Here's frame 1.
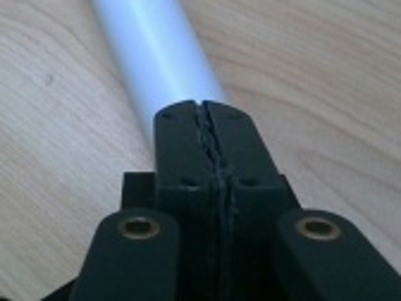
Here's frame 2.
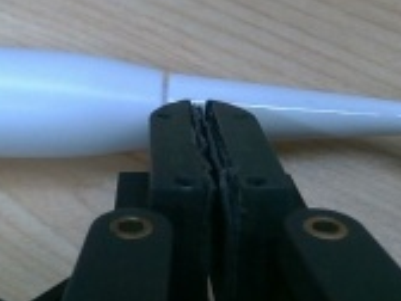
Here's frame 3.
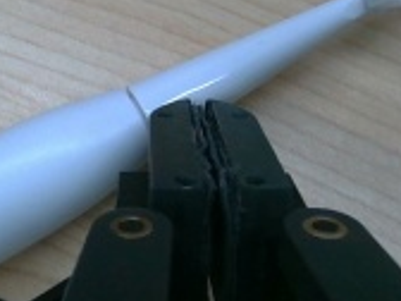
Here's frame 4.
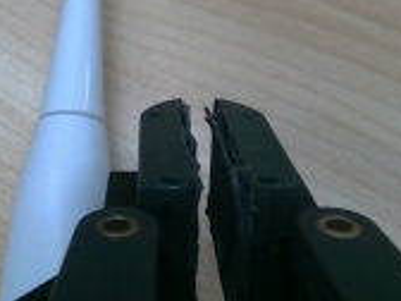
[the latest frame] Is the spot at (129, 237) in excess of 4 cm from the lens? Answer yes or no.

yes

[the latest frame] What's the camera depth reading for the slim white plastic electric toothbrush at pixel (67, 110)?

The depth is 12.8 cm.

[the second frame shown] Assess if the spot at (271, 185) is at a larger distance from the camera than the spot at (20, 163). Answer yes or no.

no

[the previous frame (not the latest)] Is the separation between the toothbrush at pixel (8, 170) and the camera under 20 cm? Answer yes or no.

yes

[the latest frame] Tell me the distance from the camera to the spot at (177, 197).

Looks like 7.6 cm.

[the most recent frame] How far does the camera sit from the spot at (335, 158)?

13.3 cm or so.

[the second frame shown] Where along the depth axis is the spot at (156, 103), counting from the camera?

9.7 cm or so.

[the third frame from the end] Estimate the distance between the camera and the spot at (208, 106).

About 9.8 cm from the camera.

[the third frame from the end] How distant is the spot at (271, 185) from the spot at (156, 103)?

Around 3.1 cm.

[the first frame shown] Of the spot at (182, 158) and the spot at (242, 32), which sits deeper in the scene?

The spot at (242, 32) is farther.

